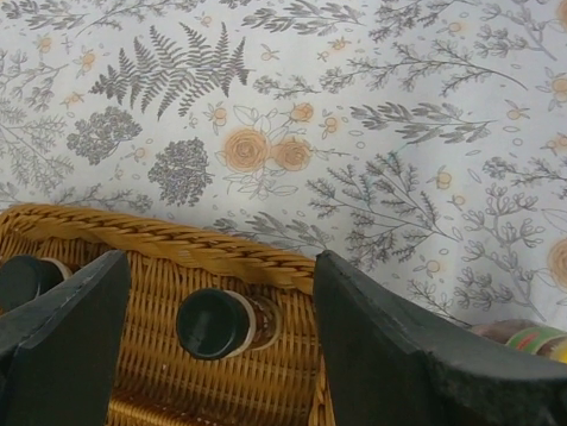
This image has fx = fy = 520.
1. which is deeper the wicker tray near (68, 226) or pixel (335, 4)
pixel (335, 4)
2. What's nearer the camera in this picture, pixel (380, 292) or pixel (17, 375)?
pixel (17, 375)
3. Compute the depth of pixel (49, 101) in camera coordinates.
0.484 meters
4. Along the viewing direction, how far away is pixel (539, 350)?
0.236 meters
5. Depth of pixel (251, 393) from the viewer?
0.391 meters
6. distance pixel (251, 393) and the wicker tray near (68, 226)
0.190 meters
